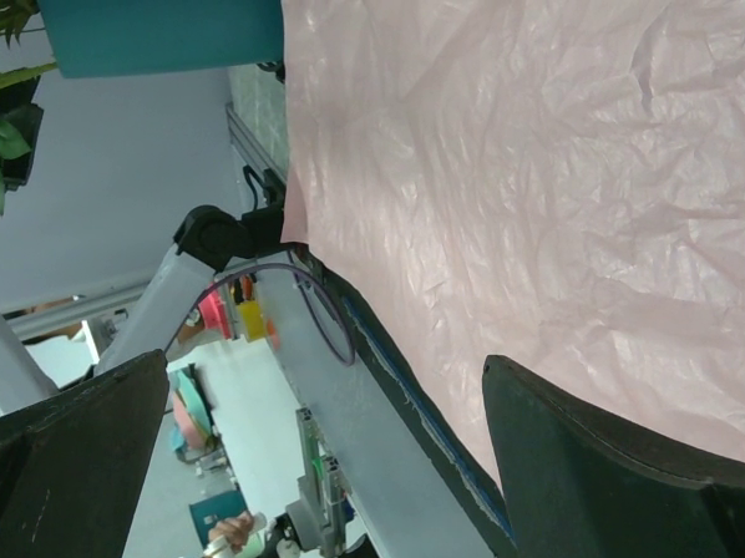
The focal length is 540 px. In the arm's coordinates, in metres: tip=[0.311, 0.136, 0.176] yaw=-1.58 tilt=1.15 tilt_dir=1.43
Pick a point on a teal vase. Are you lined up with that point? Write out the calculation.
Teal vase: at (113, 36)
Where the gripper would land if it went straight down: (724, 222)
Offset right in the picture ~ -0.417 m
Offset up in the picture ~ -0.031 m (measured parallel to the ground, though from here the point appears above the landing spot)
Picture right, in the arm's axes = (cos(yaw), sin(yaw)) = (cos(-1.58), sin(-1.58)) = (-0.009, -1.000)
Picture up, in the arm's axes = (-sin(yaw), cos(yaw)) = (1.000, -0.009)
Move = offset right * picture right + offset up * picture up = -0.417 * (-0.009, -1.000) + (-0.031) * (1.000, -0.009) = (-0.027, 0.417) m
Goal = tip + move = (0.311, 0.136) + (-0.027, 0.417) = (0.284, 0.553) m
Length of the move = sqrt((-0.027)**2 + 0.417**2) = 0.418 m
Lined up (within 0.02 m)? 0.418 >= 0.02, so no
